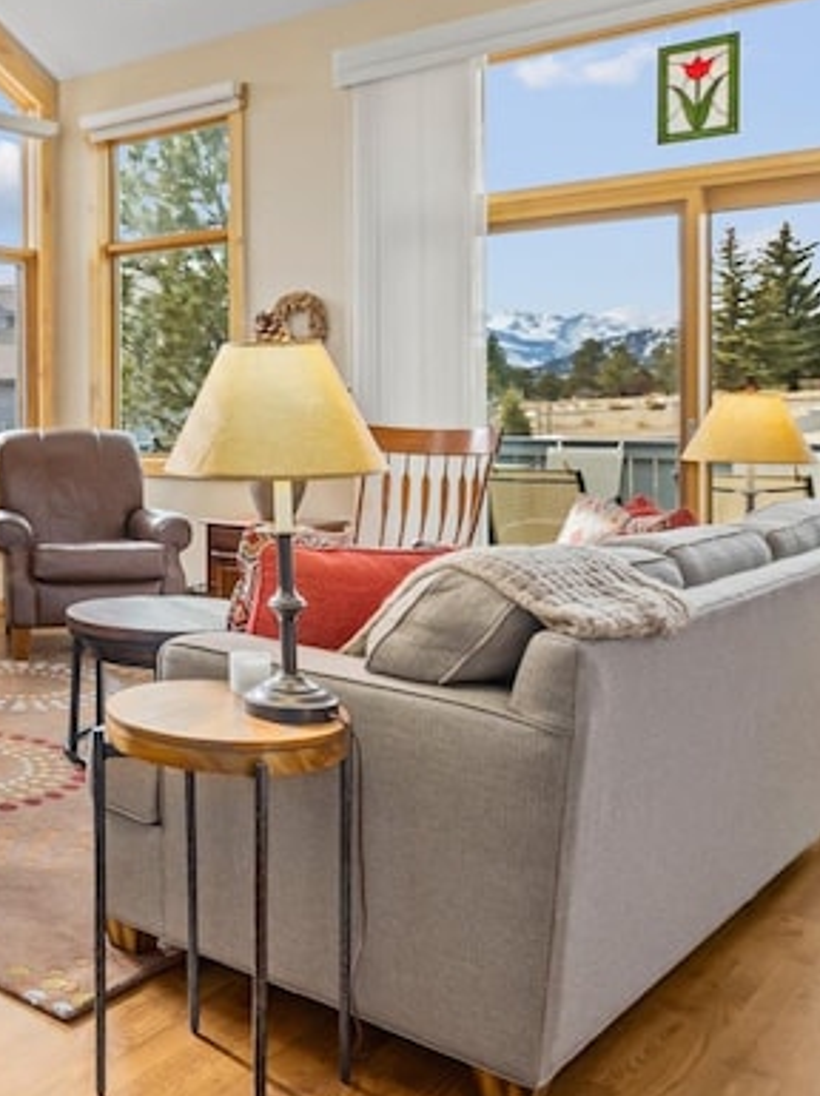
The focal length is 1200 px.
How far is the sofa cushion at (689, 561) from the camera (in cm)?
243.7
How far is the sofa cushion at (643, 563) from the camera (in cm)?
224.2
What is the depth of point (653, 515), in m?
3.047
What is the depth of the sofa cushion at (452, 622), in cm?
194.4
